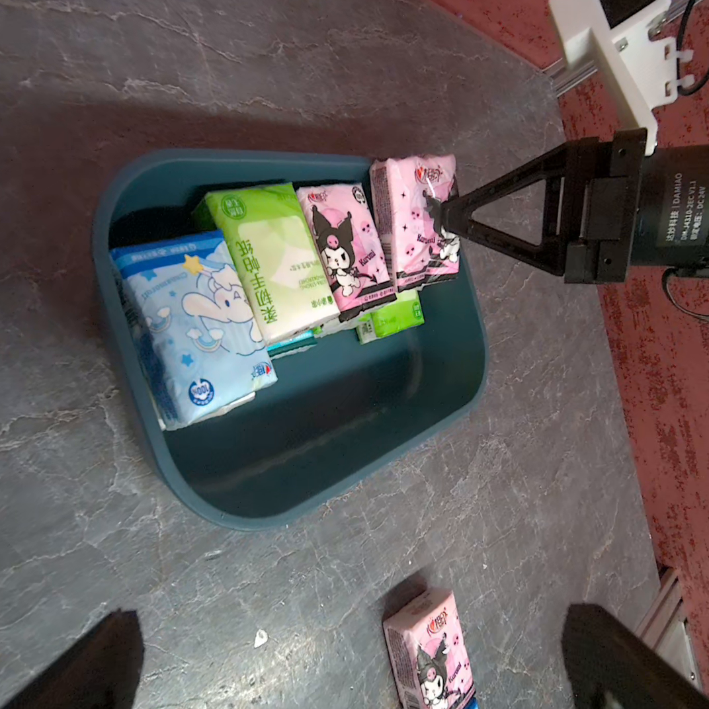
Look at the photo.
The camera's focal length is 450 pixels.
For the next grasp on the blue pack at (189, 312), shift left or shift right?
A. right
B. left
B
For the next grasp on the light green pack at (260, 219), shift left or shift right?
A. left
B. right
A
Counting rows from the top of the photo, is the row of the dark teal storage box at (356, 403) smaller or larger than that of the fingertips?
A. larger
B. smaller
B
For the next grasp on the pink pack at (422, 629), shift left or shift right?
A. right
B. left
A
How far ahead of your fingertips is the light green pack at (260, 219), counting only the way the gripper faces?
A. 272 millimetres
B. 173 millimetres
B
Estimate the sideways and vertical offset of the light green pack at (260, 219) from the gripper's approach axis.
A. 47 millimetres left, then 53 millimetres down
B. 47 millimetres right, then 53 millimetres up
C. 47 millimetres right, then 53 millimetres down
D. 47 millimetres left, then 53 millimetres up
D
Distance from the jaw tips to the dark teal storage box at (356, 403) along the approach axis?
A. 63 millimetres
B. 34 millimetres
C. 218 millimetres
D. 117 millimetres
C
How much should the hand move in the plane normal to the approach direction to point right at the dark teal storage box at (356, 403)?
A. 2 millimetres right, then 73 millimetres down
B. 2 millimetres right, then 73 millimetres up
A
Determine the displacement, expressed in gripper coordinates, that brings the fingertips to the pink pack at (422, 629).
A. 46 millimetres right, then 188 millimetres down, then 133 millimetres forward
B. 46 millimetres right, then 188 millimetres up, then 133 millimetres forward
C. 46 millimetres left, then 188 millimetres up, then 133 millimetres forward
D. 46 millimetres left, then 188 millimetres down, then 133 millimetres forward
A
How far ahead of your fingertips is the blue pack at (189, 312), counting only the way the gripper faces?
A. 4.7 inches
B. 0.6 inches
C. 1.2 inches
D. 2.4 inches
A
